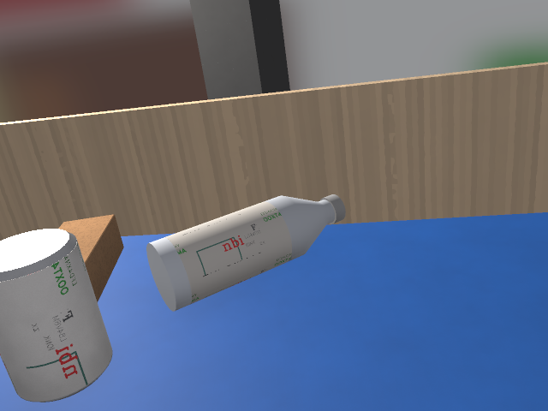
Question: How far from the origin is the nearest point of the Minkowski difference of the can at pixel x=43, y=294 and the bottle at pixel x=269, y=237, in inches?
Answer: Roughly 2.4 in

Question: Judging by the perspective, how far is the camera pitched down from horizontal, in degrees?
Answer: Roughly 22°

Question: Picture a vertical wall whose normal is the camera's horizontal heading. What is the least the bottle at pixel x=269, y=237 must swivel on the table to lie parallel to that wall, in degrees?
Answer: Roughly 32°

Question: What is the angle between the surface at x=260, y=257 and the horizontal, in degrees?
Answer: Roughly 87°

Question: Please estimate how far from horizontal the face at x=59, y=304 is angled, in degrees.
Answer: Roughly 90°

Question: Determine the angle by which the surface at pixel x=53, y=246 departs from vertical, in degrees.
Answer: Roughly 90°

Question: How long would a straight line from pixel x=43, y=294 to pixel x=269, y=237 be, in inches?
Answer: Roughly 7.9 in

